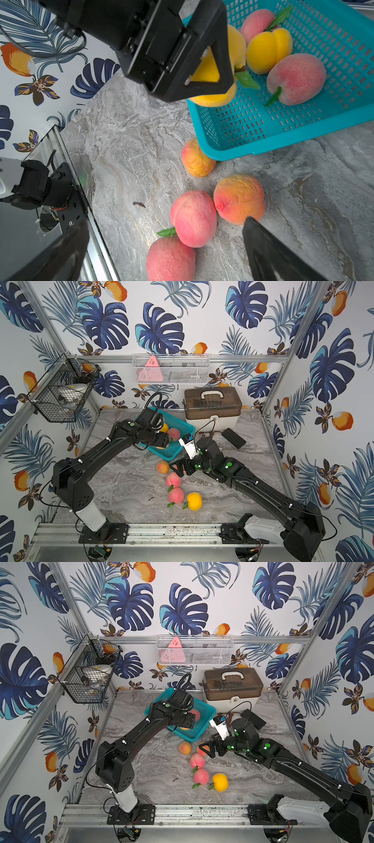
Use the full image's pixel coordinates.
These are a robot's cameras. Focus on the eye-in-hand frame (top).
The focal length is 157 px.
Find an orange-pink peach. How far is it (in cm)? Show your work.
Position in the image: (239, 197)
Edge pixels: (215, 206), (263, 191)
Size in pixels = sqrt((263 - 215)^2 + (206 - 191)^2) = 50 px
Physical size: about 7.0 cm
Distance = focal length * physical size / size in pixels = 157 * 7.0 / 50 = 22.0 cm
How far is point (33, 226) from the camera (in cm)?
43.9
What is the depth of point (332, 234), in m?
0.216
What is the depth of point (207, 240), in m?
0.229
